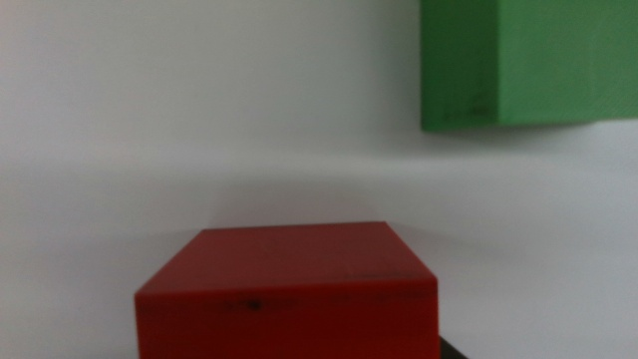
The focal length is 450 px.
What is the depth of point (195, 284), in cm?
8.6
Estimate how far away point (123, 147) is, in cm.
13.2
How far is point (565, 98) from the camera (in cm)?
8.6
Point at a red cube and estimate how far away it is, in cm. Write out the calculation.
Pixel: (289, 290)
Edges: (138, 290), (437, 290)
Span in pixels = 437 - 138 = 299 px
Real span: about 5.5 cm
Distance from the camera = focal length * real span / span in pixels = 450 * 5.5 / 299 = 8.3 cm
